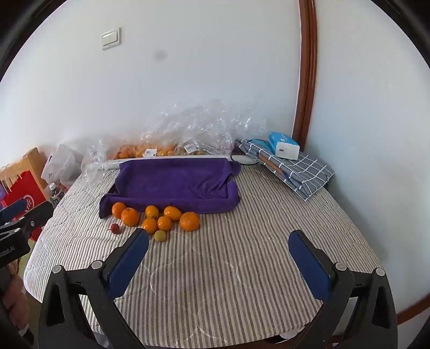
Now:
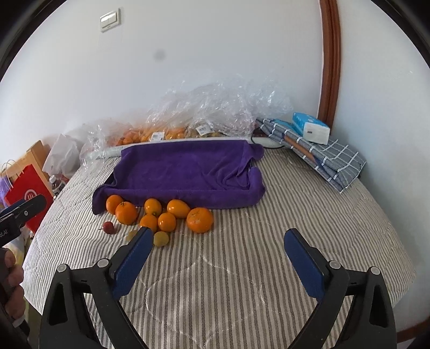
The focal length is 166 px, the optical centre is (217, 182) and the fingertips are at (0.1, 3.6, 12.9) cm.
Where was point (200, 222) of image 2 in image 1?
[190, 222]
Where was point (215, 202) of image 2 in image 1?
[201, 208]
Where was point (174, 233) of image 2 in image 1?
[170, 232]
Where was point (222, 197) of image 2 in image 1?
[206, 204]
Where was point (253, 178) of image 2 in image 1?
[230, 190]
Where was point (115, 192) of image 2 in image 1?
[119, 200]
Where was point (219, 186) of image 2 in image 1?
[204, 196]
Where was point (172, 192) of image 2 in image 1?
[167, 200]
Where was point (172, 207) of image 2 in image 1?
[168, 212]
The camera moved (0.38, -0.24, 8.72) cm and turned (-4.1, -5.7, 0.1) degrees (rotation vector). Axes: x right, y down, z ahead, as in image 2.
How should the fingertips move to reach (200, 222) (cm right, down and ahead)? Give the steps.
Same point in image 1: (190, 222)
Lens distortion: too large to triangulate
Depth: about 24.1 cm
Right of the camera: about -2.6 cm
Down from the camera: about 5.9 cm
Offset = (right, down, depth) - fingertips = (-2.6, 5.9, 24.1) - (0.1, 3.6, 12.9) = (-2.7, 2.3, 11.2) cm
Between the fingers? no
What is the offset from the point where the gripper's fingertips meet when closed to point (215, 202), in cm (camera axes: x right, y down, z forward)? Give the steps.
Same point in image 1: (201, 208)
Lens distortion: small
Corrected for the turn = (201, 208) rotated by (4.1, 5.7, -0.1) degrees = (218, 196)
Shift in y = 196 - 202 = -6 px, too small to triangulate
Depth: about 27.9 cm
Right of the camera = (x - centre x) * depth / focal length = (215 - 217) * 27.9 / 166 = -0.3 cm
Down from the camera = (y - centre y) * depth / focal length = (202 - 182) * 27.9 / 166 = 3.4 cm
Offset = (right, down, depth) - fingertips = (-0.3, 3.4, 27.9) - (0.1, 3.6, 12.9) = (-0.4, -0.2, 15.0) cm
Between the fingers? no
